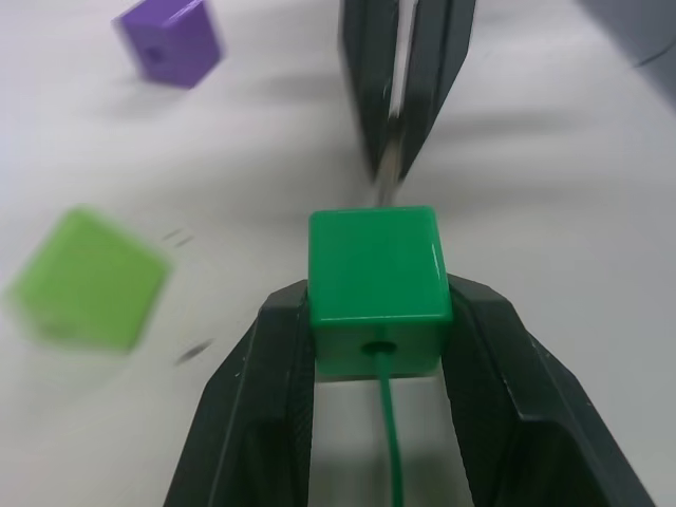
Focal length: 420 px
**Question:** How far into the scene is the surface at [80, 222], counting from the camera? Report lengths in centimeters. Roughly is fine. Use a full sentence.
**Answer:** Looking through the camera, the surface at [80, 222] is about 11 cm away.

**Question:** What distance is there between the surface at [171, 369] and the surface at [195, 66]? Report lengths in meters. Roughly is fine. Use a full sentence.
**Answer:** The vector from the surface at [171, 369] to the surface at [195, 66] has a length of 0.14 m.

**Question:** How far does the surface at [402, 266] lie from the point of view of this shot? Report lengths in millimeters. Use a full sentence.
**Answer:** The range from the camera to the surface at [402, 266] is 84 mm.

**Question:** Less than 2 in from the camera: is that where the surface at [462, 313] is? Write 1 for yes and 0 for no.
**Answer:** 0

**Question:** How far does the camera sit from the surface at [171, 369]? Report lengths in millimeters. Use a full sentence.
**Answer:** Along the camera's viewing axis, the surface at [171, 369] is 109 mm out.

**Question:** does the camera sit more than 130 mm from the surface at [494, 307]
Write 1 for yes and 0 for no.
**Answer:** 0

